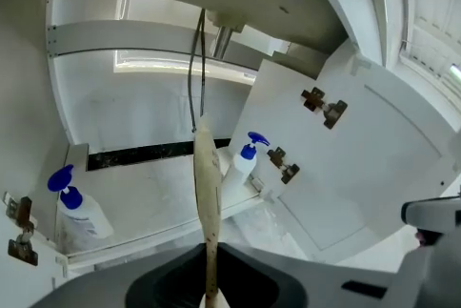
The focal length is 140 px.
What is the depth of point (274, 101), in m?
0.349
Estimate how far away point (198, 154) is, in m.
0.122
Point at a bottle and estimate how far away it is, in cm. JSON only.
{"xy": [244, 162], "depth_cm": 29.7}
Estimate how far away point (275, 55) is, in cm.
33.1
